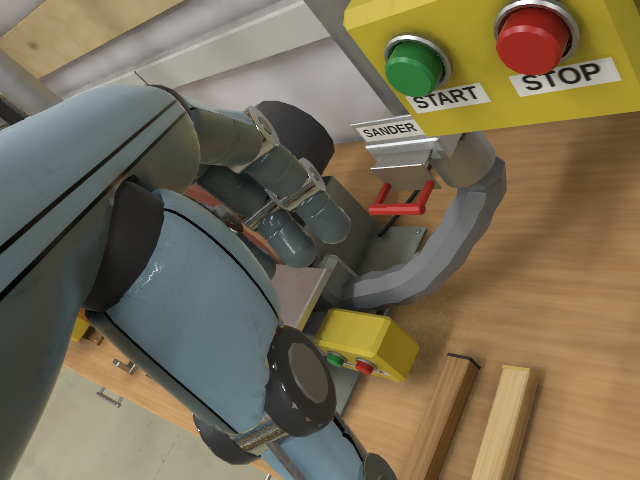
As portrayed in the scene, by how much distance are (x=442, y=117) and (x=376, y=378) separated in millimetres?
661

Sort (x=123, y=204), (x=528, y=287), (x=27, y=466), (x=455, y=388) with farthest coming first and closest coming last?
(x=27, y=466)
(x=528, y=287)
(x=455, y=388)
(x=123, y=204)

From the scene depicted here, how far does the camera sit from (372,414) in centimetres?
86.3

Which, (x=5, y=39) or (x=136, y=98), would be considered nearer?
(x=136, y=98)

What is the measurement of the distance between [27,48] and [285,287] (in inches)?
48.22

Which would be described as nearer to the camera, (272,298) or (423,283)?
(272,298)

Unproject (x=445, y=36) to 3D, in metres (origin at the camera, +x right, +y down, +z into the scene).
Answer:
(0.052, -0.084, 0.248)

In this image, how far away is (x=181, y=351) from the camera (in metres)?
0.108

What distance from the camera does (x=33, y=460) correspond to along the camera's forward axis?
126.72 inches

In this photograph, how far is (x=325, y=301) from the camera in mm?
897

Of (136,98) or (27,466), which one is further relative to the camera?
(27,466)

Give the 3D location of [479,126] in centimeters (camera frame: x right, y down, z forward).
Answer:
(7.6, -5.4, 28.7)

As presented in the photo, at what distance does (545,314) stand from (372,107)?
59.3cm

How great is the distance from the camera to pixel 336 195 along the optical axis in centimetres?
102.1

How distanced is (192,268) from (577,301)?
751 millimetres

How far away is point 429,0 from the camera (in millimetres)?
237

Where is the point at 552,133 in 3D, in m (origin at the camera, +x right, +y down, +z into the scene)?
(0.376, -0.172, 0.969)

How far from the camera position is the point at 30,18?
1485mm

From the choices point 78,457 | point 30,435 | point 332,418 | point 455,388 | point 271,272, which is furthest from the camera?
point 78,457

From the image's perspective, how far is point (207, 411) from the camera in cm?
11.7

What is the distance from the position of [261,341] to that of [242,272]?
0.045ft

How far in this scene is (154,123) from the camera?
127 mm

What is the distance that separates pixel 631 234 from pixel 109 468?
2616 millimetres
